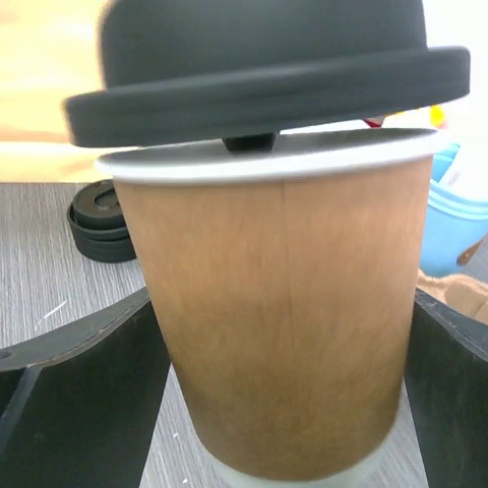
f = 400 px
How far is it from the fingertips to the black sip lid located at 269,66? about 100mm
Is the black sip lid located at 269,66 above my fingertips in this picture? yes
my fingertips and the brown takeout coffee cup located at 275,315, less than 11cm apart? yes
